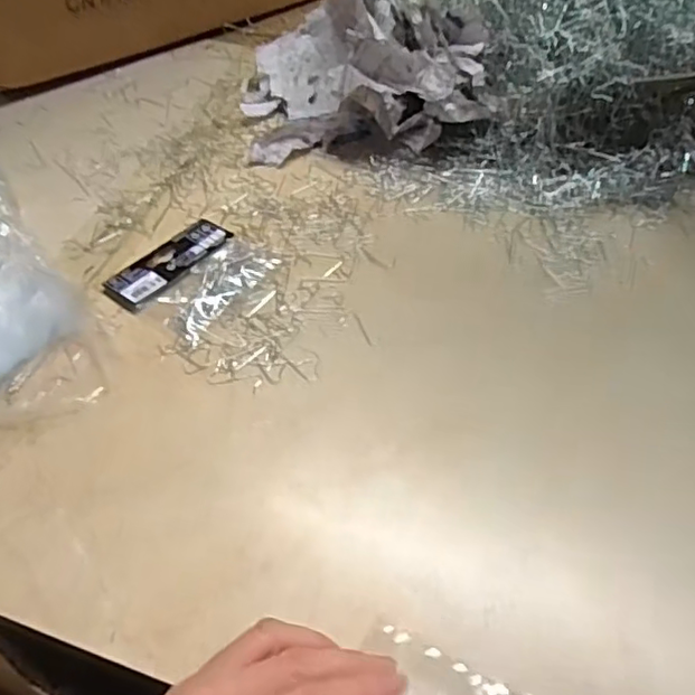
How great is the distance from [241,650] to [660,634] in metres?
0.203

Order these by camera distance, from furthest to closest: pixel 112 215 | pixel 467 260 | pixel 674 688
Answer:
1. pixel 112 215
2. pixel 467 260
3. pixel 674 688

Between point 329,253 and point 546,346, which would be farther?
point 329,253

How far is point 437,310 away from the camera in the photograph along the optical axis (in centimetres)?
46.8

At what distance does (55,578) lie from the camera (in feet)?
1.178

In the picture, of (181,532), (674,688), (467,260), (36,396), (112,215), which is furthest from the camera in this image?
(112,215)

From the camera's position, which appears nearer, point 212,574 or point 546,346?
point 212,574

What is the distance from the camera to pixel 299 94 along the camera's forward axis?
2.073 ft

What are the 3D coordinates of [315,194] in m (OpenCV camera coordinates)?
(-0.027, -0.126, 0.555)

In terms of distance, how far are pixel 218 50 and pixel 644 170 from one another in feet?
1.479

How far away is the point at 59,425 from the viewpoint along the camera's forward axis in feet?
1.363

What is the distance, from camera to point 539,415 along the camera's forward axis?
41.4 cm

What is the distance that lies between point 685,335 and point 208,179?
1.276 ft

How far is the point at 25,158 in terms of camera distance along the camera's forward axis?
591mm

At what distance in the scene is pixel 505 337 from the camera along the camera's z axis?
455 mm

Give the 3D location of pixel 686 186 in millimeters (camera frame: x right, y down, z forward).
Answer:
(267, -127, 535)

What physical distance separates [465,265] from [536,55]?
17.6 cm

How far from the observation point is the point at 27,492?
39.0 cm

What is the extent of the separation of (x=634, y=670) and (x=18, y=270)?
44.8 centimetres

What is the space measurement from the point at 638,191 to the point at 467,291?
0.573ft

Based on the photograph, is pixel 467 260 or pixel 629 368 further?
pixel 467 260

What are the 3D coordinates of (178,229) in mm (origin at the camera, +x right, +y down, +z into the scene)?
(-134, -93, 532)

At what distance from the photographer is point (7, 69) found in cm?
62.4
